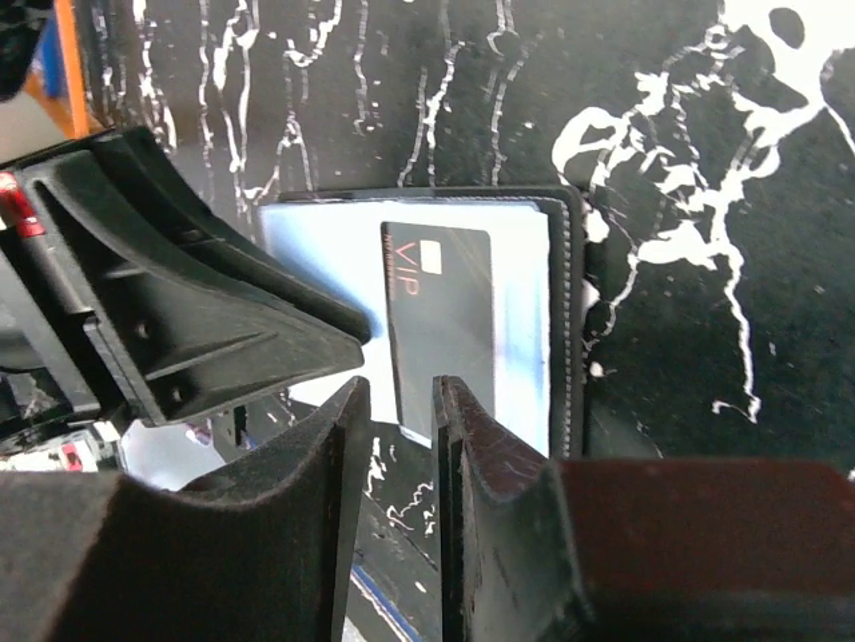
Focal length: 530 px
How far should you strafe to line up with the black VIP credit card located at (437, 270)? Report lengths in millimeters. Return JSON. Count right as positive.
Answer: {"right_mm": 12}
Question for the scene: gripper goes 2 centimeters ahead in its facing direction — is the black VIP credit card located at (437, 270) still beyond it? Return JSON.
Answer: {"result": true}
